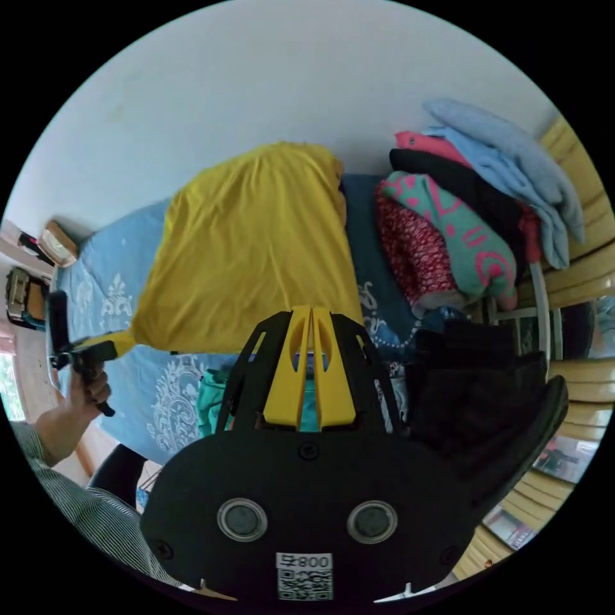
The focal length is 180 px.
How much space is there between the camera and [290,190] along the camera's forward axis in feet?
1.00

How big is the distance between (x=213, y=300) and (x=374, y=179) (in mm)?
634

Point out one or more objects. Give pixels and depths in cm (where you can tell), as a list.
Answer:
- blue patterned bed (107, 300)
- wooden headboard (577, 270)
- yellow short sleeve shirt (256, 248): 28.6 cm

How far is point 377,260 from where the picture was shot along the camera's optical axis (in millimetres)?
498

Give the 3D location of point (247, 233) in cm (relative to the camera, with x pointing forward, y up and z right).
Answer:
(29.2, 14.2, -11.2)

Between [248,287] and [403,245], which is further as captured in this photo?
[403,245]

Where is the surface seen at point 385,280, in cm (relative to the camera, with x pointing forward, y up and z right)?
(49.3, 9.3, 21.9)

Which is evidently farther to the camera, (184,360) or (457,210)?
(184,360)

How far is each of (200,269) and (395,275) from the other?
0.49 meters

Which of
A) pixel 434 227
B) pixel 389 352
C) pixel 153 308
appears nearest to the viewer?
pixel 153 308

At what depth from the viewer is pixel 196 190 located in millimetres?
298

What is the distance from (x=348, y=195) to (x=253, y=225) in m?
0.38

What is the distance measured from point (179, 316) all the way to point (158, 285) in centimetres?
7.8

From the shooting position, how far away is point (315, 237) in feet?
0.96

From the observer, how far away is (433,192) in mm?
294

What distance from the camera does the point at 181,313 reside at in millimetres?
255

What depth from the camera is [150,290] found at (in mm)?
249

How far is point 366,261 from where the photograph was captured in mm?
497
